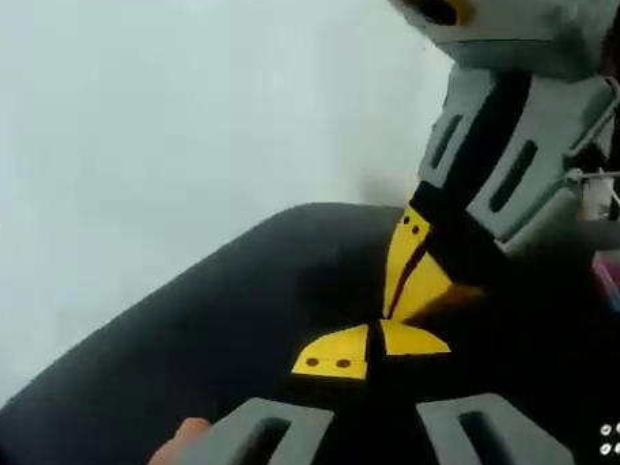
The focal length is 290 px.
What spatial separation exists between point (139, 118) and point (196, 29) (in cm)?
13.5

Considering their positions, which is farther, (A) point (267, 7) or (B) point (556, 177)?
(A) point (267, 7)

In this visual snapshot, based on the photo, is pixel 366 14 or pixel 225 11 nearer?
pixel 225 11

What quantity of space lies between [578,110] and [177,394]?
23.5 centimetres

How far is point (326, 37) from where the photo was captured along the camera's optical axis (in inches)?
17.18

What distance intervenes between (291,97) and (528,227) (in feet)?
1.370

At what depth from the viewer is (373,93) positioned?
1.842 feet

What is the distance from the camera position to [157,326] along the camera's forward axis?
22.6cm

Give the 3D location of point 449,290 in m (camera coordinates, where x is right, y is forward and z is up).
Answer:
(0.048, 0.093, -0.022)

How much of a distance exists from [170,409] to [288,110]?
0.409m

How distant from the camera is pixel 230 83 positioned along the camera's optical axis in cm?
33.7

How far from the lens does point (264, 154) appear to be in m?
0.402

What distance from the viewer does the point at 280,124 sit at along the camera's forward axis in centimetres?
41.3

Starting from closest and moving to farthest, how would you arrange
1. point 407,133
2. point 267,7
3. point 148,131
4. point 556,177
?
point 556,177, point 148,131, point 267,7, point 407,133

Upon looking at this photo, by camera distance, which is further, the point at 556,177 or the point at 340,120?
the point at 340,120

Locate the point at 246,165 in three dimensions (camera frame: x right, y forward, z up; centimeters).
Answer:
(-8.9, 38.4, 9.0)

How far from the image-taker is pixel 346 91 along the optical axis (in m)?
0.503

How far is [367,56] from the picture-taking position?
1.721ft

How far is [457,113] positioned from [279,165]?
344 millimetres

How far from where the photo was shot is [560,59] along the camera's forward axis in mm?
45

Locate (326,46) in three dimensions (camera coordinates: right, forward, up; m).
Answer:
(0.017, 0.441, 0.330)

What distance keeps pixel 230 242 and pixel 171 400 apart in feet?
0.796

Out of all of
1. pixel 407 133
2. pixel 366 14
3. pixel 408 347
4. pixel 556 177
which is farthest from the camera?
pixel 407 133
